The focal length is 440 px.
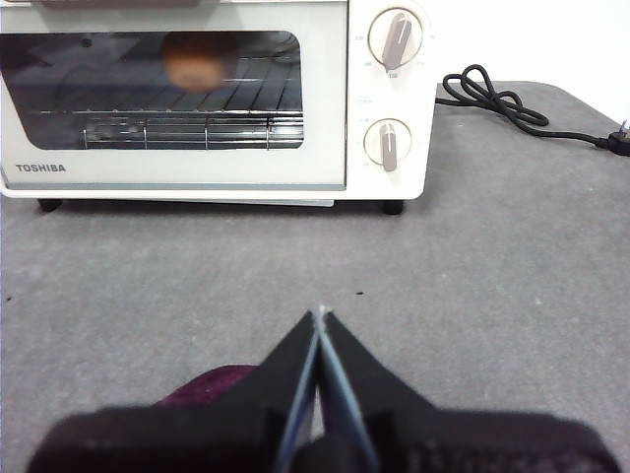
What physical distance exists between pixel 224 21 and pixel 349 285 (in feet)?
0.656

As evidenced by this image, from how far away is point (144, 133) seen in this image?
1.152ft

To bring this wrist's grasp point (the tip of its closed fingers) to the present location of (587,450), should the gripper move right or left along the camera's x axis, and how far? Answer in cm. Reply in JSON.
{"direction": "right", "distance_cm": 3.2}

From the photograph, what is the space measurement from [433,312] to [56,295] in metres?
0.262

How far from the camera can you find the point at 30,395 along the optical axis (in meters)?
0.246

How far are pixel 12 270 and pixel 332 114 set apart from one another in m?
0.269

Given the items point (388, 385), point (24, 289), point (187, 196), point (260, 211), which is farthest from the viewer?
point (260, 211)

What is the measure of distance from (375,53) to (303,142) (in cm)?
8.5

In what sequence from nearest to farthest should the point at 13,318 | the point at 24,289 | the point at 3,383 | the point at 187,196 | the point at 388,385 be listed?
the point at 388,385 < the point at 3,383 < the point at 13,318 < the point at 24,289 < the point at 187,196

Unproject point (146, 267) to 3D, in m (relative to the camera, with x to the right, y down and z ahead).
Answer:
(-0.135, 0.025, 0.340)

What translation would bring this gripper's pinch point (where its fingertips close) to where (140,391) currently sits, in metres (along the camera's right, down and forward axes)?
(-0.101, 0.061, 0.115)

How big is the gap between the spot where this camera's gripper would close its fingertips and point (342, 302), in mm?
176

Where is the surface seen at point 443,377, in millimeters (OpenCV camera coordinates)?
(69, 82, 255)

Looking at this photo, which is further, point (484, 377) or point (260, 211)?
point (260, 211)

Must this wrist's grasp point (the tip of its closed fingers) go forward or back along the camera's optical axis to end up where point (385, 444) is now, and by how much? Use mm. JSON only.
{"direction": "back", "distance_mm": 71}

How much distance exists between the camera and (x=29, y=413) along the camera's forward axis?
0.237 meters

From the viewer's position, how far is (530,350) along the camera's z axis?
0.272 meters

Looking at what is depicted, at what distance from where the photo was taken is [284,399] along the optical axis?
8.2 cm

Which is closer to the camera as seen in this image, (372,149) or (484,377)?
(484,377)

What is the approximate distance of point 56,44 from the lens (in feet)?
1.020

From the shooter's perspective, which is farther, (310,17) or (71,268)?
(71,268)

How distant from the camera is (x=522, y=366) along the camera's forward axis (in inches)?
10.33

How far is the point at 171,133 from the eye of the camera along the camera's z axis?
0.351m

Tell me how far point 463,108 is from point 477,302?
1.381 ft

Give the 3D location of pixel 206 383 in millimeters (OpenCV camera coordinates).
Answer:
(-53, 68, 204)

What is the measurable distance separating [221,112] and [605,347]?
0.306 metres

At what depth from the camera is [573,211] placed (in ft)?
1.338
